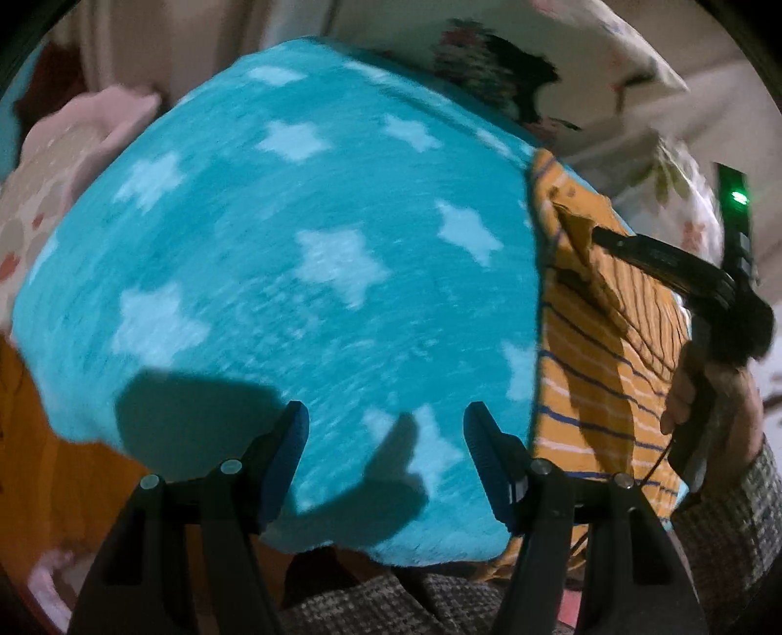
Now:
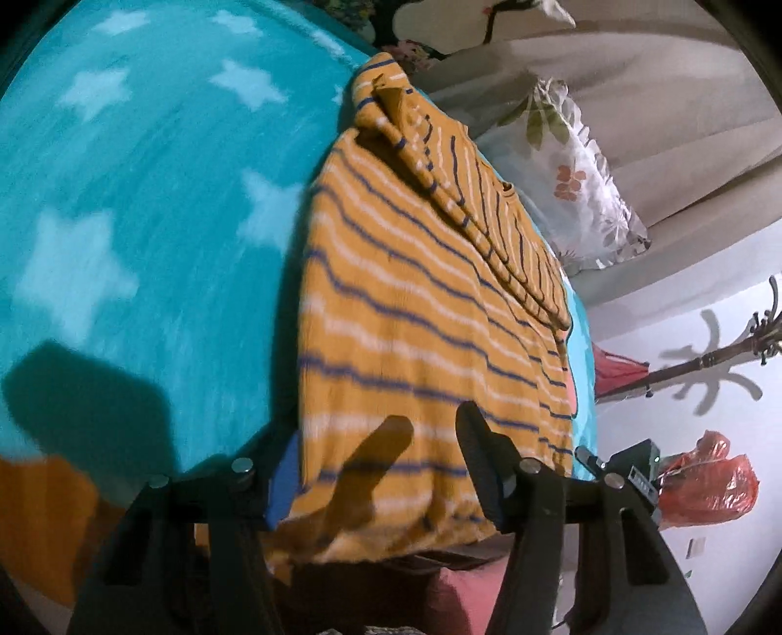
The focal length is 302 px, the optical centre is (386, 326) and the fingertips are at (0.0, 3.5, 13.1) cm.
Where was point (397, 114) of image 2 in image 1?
[580, 244]
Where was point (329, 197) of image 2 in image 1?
[550, 357]
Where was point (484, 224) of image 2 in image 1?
[637, 321]
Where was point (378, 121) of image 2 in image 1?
[572, 262]
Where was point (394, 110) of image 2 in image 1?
[582, 244]
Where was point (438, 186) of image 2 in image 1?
[612, 307]
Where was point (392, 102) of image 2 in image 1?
[580, 235]
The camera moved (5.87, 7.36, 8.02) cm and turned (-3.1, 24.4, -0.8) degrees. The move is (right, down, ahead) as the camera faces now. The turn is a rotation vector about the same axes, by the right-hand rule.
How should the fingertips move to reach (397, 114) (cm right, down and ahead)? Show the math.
Same point in image 1: (580, 244)
Lens distortion: too large to triangulate
Estimated depth ≈ 18.3 cm
Right of the camera ≈ 0.8 cm
Down from the camera ≈ -15.8 cm
From the fingertips = (right, down, depth) − fingertips = (0.8, -15.8, 18.3) − (0.0, 3.5, 13.1) = (0.8, -19.3, 5.2) cm
Is that point where the fingertips would close? no
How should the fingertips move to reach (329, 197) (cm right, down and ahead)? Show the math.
Same point in image 1: (550, 357)
Lens distortion: too large to triangulate
Estimated depth ≈ 13.2 cm
Right of the camera ≈ -2.7 cm
Down from the camera ≈ -6.1 cm
From the fingertips = (right, down, depth) − fingertips = (-2.7, -6.1, 13.2) − (0.0, 3.5, 13.1) = (-2.7, -9.6, 0.1) cm
Is that point where the fingertips would close? no
